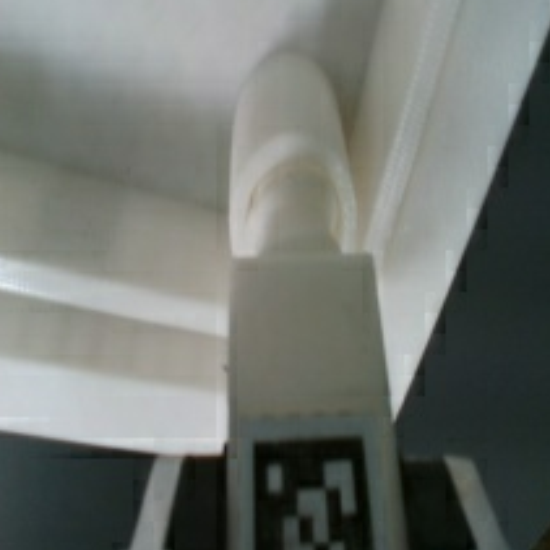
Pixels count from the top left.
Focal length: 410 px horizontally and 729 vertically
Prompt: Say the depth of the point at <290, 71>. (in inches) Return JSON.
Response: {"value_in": 4.5}

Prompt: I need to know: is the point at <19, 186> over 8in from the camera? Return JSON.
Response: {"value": false}

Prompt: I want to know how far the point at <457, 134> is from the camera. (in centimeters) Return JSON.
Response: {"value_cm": 10.4}

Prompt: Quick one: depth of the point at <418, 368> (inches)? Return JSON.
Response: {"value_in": 6.8}

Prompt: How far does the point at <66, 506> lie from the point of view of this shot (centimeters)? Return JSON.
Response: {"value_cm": 19.3}

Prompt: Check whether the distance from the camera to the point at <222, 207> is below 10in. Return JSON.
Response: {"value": true}

